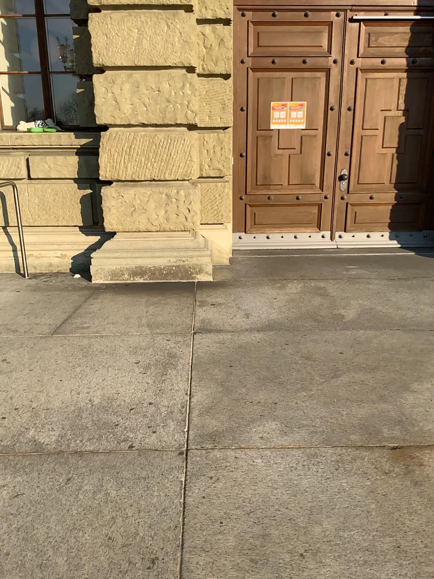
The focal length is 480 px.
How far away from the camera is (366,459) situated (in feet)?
6.86

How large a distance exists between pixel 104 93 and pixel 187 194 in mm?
1208

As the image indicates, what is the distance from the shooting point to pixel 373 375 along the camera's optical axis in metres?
2.83

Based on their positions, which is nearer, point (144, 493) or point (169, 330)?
point (144, 493)

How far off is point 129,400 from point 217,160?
292 cm

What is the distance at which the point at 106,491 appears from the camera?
6.28ft

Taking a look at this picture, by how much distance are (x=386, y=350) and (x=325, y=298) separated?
107 centimetres

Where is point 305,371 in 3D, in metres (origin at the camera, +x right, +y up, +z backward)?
(0.54, -0.53, -2.91)

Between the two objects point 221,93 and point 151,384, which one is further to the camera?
point 221,93

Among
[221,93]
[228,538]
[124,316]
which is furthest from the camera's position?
[221,93]

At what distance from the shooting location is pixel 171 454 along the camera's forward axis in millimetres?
2139

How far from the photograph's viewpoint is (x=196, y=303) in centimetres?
410

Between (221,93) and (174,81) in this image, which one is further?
(221,93)

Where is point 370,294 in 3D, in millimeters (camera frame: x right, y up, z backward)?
(1369, -96, -4242)

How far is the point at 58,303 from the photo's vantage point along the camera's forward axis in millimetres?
4141

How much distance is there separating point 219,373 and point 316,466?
3.18 feet

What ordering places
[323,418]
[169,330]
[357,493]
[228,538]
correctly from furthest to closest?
[169,330] > [323,418] > [357,493] > [228,538]

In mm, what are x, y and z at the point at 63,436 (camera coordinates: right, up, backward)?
(-726, -728, -2275)

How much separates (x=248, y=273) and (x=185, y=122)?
1.60 metres

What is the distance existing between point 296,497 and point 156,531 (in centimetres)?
55

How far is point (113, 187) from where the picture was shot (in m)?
4.76

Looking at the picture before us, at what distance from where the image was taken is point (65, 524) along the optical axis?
5.73 ft

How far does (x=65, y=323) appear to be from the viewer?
3672mm
